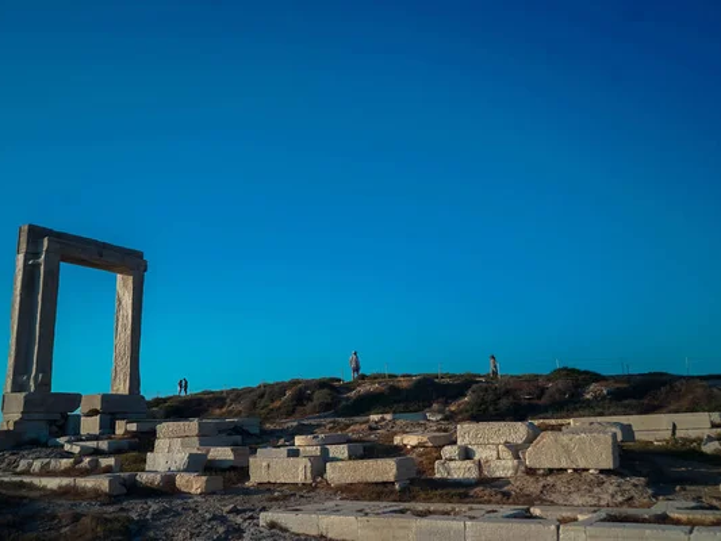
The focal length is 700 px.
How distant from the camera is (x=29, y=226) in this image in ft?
74.3

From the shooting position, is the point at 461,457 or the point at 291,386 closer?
the point at 461,457

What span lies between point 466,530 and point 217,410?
27467 millimetres

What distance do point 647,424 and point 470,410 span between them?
9626mm

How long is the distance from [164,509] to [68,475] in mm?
4797

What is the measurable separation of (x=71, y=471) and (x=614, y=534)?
1199 centimetres

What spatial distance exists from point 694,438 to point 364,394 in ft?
59.3

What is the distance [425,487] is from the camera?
12.1m

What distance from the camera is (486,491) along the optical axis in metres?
11.5

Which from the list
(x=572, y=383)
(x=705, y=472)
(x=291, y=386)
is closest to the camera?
(x=705, y=472)

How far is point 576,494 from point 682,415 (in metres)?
8.68

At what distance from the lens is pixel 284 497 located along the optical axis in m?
12.2

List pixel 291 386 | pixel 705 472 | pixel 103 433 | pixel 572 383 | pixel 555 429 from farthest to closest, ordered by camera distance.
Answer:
pixel 291 386
pixel 572 383
pixel 103 433
pixel 555 429
pixel 705 472

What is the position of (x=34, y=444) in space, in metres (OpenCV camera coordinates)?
(-9.51, 5.07, 20.40)

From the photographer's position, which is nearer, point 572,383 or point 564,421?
point 564,421

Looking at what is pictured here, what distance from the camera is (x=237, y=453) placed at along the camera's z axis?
15201mm

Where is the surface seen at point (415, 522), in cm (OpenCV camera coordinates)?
(71, 321, 885)

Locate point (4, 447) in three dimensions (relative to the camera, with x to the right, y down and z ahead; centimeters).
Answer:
(-1017, 505, 2000)

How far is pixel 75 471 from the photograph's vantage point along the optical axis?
599 inches

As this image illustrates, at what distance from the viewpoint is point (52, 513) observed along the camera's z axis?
10919 millimetres

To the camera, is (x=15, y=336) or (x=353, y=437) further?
(x=15, y=336)

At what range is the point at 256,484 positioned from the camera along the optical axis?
13.7m

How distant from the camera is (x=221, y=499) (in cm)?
1229
